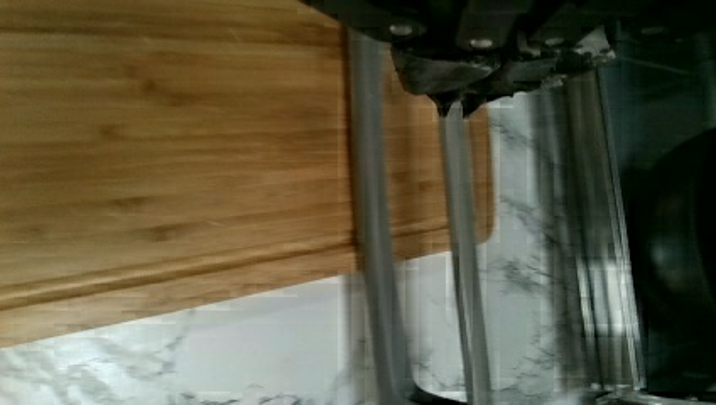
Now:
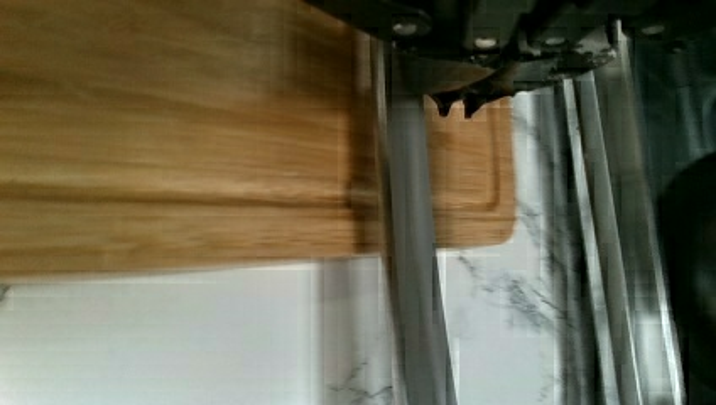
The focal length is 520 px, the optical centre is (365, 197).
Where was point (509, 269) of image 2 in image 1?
[504, 254]
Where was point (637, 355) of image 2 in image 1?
[609, 310]
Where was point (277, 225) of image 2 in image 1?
[312, 262]
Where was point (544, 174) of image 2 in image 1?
[543, 175]
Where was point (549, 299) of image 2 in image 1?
[544, 271]
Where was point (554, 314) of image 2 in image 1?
[549, 281]
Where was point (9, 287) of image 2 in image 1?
[195, 305]
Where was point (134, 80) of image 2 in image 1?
[233, 207]
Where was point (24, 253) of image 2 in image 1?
[200, 295]
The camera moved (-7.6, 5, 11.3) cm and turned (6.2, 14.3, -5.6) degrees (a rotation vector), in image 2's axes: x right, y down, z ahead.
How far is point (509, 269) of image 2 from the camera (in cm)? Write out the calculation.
Match in image 1: (504, 254)
Lens distortion: small
With the camera's turn undone = (504, 254) rotated by (-6.2, -14.3, 5.6) degrees = (364, 316)
Shift in x = 364 − 509 = -145 px
Pixels from centre = 364 − 365 = -1 px
Depth = (focal length × move right − pixels from centre × move ahead) / shift = (520 × (-7.6) − (-1) × 11.3) / (-145) = (-3952 − (-11.3)) / (-145) = -3940.7 / (-145) = 27.2 cm
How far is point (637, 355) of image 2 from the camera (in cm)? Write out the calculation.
Match in image 1: (609, 310)
Lens distortion: small
With the camera's turn undone = (609, 310) rotated by (-6.2, -14.3, 5.6) degrees = (456, 376)
Shift in x = 456 − 637 = -181 px
Pixels from centre = 456 − 365 = 91 px
Depth = (focal length × move right − pixels from centre × move ahead) / shift = (520 × (-7.6) − 91 × 11.3) / (-181) = (-3952 − 1028.3) / (-181) = -4980.3 / (-181) = 27.5 cm
